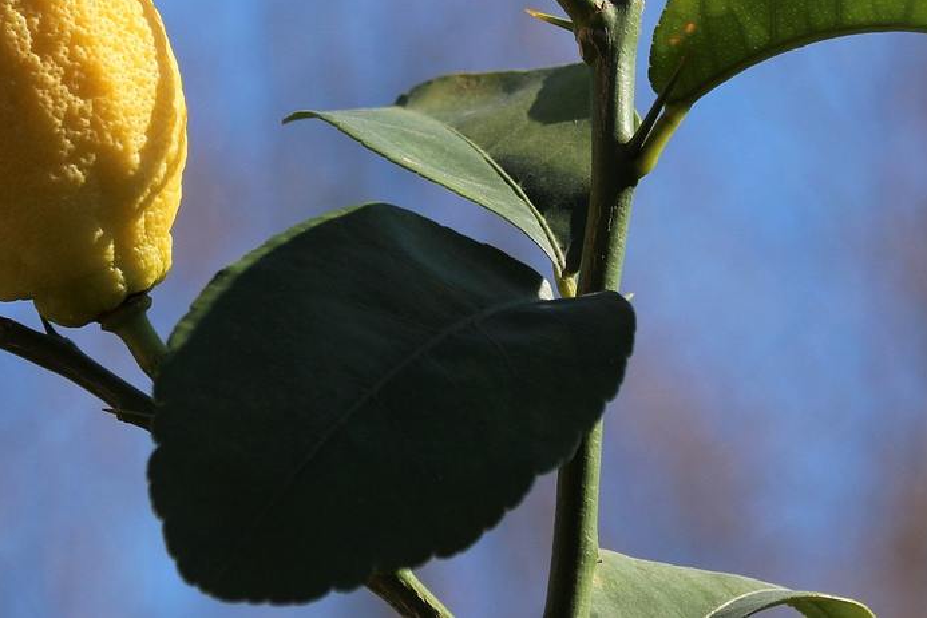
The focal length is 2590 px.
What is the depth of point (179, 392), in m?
0.40
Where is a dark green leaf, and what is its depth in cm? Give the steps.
Pixel: (368, 404)
Opposite edges: (153, 496), (615, 294)
Size in pixels = √((615 - 153)² + (496 - 294)²) = 504 px
True size ≈ 7.8 cm
Depth = focal length · true size / size in pixels = 2590 · 7.8 / 504 = 40.1 cm
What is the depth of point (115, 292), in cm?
45.4
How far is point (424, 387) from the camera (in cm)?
40.8
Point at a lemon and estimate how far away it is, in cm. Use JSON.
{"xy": [6, 87], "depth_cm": 43.6}
